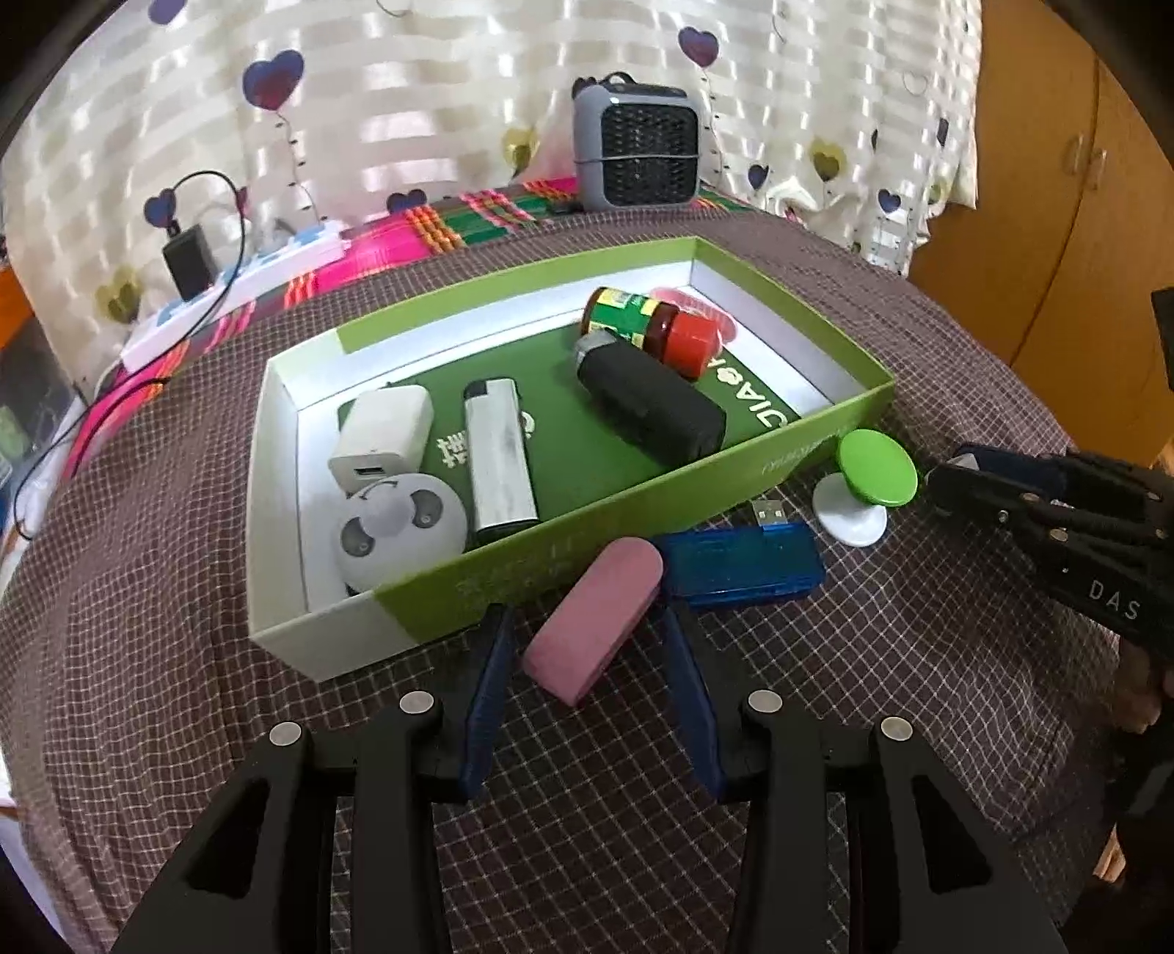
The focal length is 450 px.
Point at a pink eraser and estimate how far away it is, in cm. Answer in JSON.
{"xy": [588, 627], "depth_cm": 11.2}
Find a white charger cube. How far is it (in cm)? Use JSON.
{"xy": [389, 422], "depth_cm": 15.3}
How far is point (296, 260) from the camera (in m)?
0.300
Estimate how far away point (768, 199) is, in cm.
56.9
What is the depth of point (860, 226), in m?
0.598
